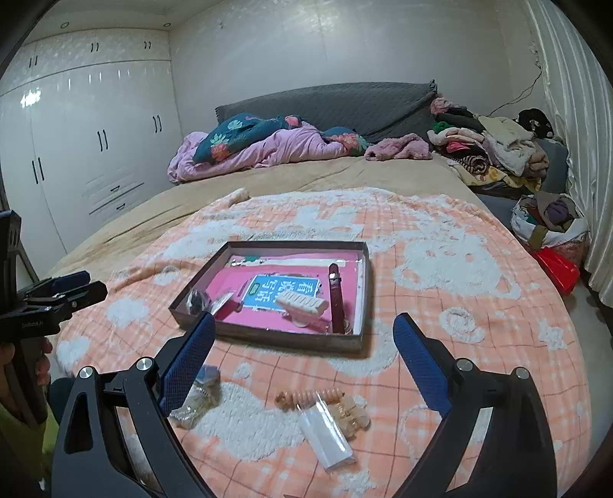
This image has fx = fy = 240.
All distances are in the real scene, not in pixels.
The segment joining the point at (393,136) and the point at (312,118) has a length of 0.727 meters.
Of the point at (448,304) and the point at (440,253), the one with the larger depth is the point at (440,253).
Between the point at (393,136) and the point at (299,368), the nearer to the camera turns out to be the point at (299,368).
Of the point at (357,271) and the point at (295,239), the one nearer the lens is the point at (357,271).
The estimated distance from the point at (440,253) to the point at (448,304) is 0.158 meters.
